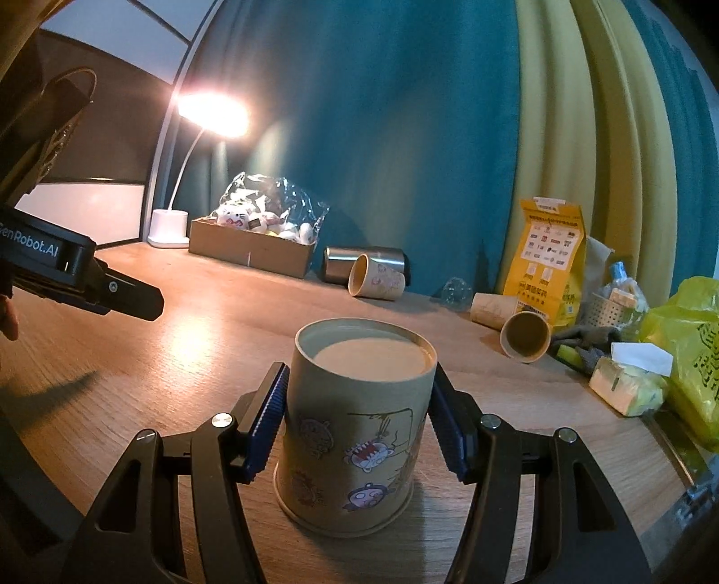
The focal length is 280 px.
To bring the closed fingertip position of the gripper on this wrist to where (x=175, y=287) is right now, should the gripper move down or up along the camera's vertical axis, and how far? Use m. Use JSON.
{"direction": "up", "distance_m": 0.047}

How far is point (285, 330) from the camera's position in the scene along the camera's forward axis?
288 millimetres

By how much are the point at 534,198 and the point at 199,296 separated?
0.583 m

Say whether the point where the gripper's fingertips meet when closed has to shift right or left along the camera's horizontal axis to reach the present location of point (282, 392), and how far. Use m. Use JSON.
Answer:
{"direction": "left", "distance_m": 0.030}

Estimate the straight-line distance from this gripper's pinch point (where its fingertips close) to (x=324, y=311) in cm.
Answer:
25.3

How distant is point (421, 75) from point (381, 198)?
325mm

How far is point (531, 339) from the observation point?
1.135ft

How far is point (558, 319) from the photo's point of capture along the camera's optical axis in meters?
0.395

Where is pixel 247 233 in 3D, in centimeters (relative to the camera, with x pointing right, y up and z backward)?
(-20.4, 11.3, -47.7)

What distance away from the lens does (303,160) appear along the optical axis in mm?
548

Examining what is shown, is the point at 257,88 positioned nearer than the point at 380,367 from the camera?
No

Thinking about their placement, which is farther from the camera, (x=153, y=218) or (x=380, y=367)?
(x=153, y=218)

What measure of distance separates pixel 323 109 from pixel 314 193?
0.649 feet

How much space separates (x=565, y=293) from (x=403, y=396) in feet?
1.518

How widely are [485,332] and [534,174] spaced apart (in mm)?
431

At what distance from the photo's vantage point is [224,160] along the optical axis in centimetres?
52.1

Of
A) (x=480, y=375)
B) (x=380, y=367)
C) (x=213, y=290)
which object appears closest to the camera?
(x=380, y=367)

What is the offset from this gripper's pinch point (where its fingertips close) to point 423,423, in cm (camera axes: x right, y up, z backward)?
(2.3, -1.2, 3.5)

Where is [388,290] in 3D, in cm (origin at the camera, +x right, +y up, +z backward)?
(5.2, 0.8, -48.0)

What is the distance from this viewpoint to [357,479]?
0.273 feet

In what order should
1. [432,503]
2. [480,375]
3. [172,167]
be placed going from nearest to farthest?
[432,503] < [480,375] < [172,167]

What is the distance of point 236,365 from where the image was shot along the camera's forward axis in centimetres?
20.3

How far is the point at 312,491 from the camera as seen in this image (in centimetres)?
8.7

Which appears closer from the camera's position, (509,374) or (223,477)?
(223,477)

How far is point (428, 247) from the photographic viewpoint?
1.976ft

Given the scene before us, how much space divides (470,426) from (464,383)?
0.676ft

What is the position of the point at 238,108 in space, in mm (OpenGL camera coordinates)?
(-273, 424, -483)
